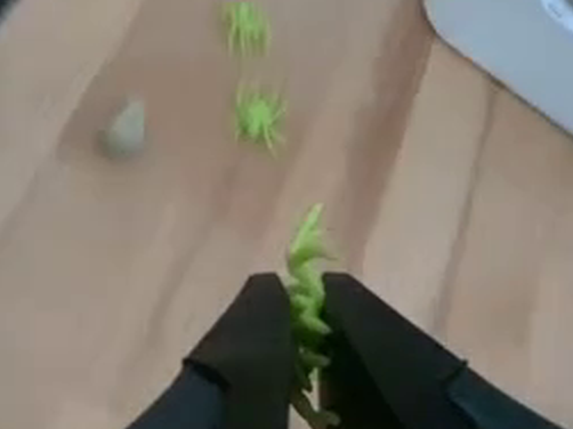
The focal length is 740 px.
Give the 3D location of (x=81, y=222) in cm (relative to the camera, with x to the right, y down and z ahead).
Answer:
(-7.9, 0.3, 28.1)

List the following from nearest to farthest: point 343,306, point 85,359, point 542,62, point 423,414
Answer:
1. point 423,414
2. point 343,306
3. point 85,359
4. point 542,62

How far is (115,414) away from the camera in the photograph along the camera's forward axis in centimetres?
26.8

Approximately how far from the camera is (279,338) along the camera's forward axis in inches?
3.28

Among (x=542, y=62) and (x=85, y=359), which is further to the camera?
(x=542, y=62)

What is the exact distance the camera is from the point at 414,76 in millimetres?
393

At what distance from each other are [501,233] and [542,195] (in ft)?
0.135

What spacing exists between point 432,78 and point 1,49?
221 millimetres

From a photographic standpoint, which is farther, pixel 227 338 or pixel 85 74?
pixel 85 74

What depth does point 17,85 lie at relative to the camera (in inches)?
11.26

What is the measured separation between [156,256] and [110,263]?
0.019 m

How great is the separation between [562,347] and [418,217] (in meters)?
0.097

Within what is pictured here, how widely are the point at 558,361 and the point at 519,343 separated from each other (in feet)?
0.077

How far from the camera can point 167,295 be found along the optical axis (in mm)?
289

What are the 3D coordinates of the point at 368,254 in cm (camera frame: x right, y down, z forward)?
(3.6, 1.8, 34.1)

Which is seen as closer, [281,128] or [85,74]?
[85,74]

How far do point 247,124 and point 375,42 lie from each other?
10.0cm

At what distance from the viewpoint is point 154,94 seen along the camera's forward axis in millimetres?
314

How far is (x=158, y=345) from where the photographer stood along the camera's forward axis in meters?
0.286

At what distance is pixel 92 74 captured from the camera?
0.303 meters

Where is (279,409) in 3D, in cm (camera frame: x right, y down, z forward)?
(-0.1, 1.7, 6.8)

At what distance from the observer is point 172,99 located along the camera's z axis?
0.317m

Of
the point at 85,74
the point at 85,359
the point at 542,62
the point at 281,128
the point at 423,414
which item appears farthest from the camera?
the point at 542,62
